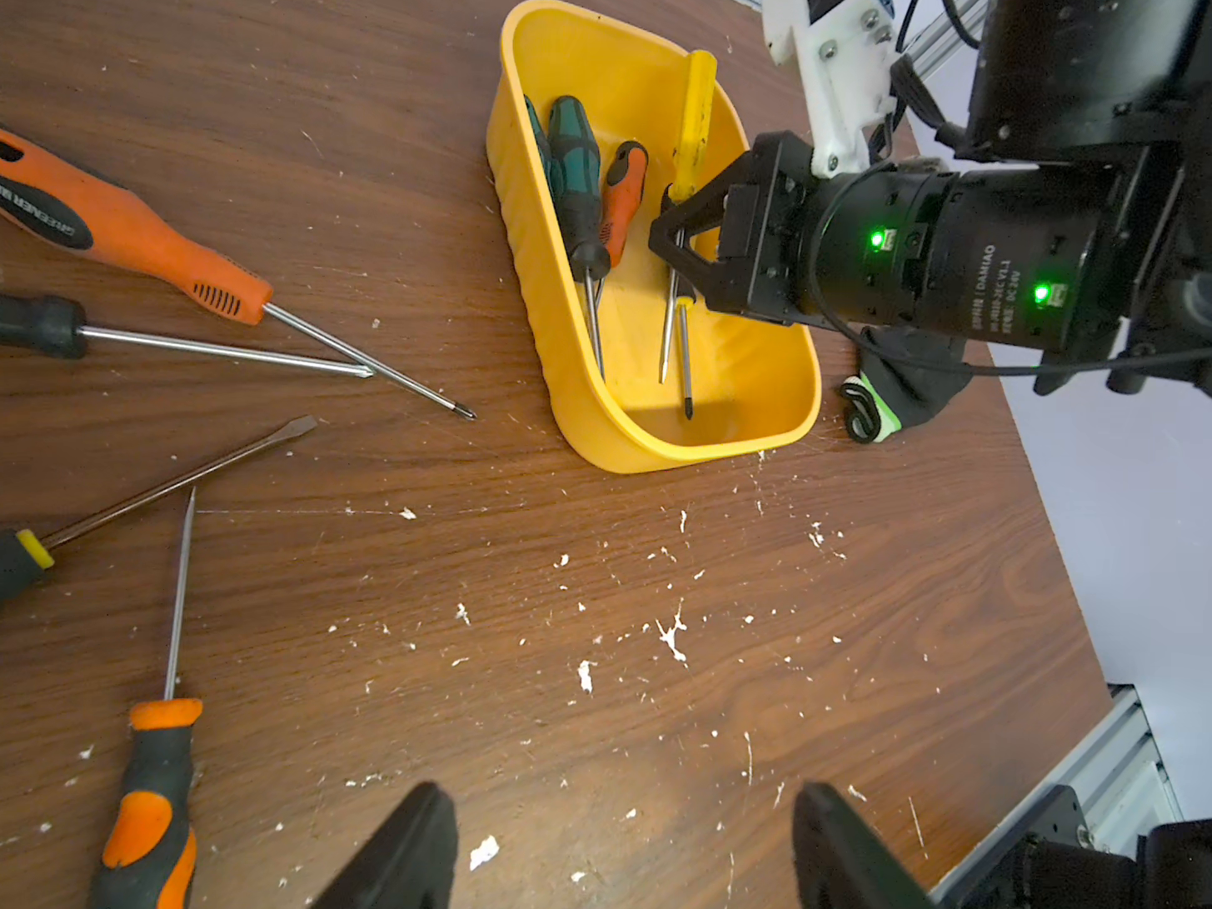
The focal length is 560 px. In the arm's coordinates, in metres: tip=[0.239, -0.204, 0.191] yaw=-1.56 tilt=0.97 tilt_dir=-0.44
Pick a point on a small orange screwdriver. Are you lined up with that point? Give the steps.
Small orange screwdriver: at (149, 816)
Spot straight below the gripper: (396, 741)
Error right in the image: about -0.076 m
Error up in the image: about -0.017 m
Image right, in the arm's axes = (cos(yaw), sin(yaw)) = (cos(-1.56), sin(-1.56)) = (0.011, -1.000)
Image up, in the arm's axes = (-sin(yaw), cos(yaw)) = (1.000, 0.011)
Move = error right * image right + error up * image up = -0.076 * (0.011, -1.000) + (-0.017) * (1.000, 0.011) = (-0.018, 0.076) m
Goal = tip + move = (0.239, -0.204) + (-0.018, 0.076) = (0.221, -0.128) m
Length of the move = sqrt((-0.018)^2 + 0.076^2) = 0.078 m
Lined up (within 0.02 m)? 0.078 >= 0.02, so no
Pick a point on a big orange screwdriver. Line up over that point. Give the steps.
Big orange screwdriver: at (102, 219)
Spot straight below the gripper: (396, 741)
Error right in the image: about -0.131 m
Error up in the image: about 0.170 m
Image right, in the arm's axes = (cos(yaw), sin(yaw)) = (cos(-1.56), sin(-1.56)) = (0.011, -1.000)
Image up, in the arm's axes = (-sin(yaw), cos(yaw)) = (1.000, 0.011)
Move = error right * image right + error up * image up = -0.131 * (0.011, -1.000) + 0.170 * (1.000, 0.011) = (0.169, 0.133) m
Goal = tip + move = (0.239, -0.204) + (0.169, 0.133) = (0.408, -0.071) m
Length of the move = sqrt(0.169^2 + 0.133^2) = 0.215 m
Lined up before moving (within 0.02 m)? 0.215 >= 0.02, so no
